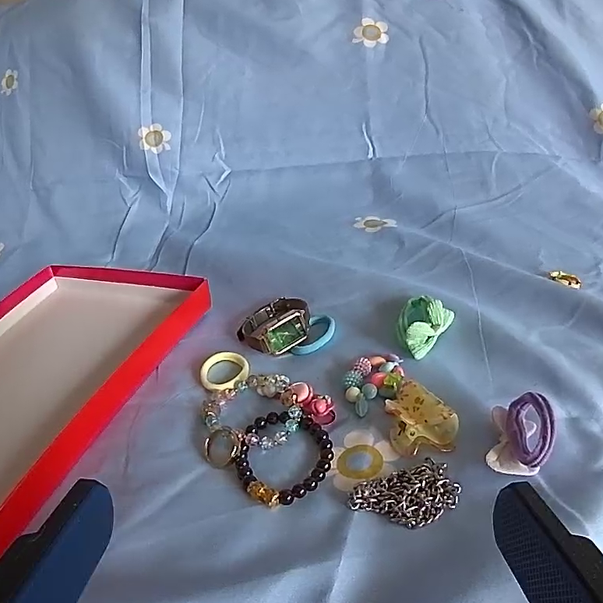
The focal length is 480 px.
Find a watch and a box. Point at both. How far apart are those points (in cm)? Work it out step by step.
Watch: at (279, 324), depth ≈ 34.7 cm
Box: at (23, 391), depth ≈ 34.7 cm
Offset in the image plane ≈ 21.8 cm
Depth offset = 34.7 - 34.7 = 0.0 cm
Straight-line distance = √(offset in the image plane² + depth offset²) = √(21.8² + 0.0²) = 21.8 cm
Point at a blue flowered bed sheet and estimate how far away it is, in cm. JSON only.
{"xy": [348, 145], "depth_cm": 55.7}
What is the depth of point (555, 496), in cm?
20.2
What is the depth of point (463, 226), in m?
0.46
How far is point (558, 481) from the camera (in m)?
0.21
